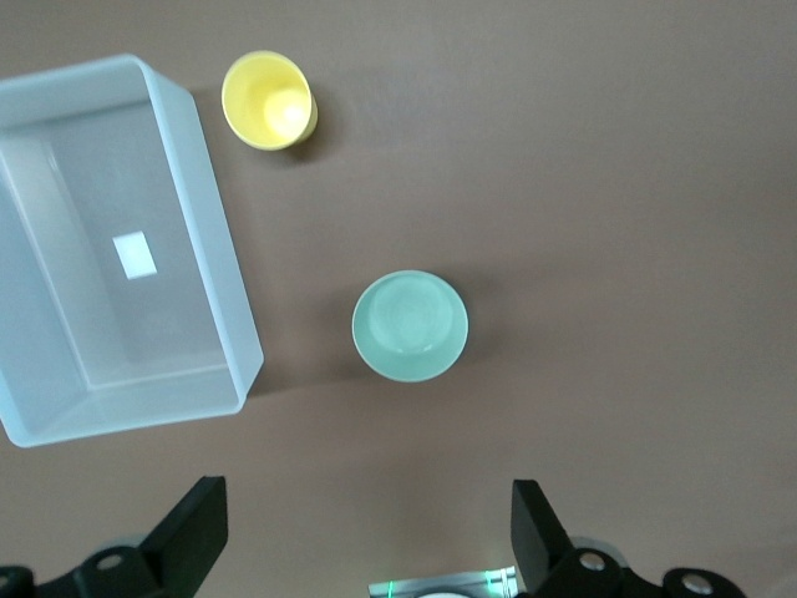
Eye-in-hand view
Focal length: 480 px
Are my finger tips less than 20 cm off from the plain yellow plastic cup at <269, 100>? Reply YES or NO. NO.
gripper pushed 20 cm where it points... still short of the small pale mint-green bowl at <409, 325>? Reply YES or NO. YES.
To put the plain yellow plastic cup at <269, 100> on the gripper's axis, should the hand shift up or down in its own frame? Up.
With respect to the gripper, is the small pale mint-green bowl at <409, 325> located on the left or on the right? Right.
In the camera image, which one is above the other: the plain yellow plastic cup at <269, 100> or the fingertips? The plain yellow plastic cup at <269, 100>.
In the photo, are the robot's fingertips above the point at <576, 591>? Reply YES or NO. YES.
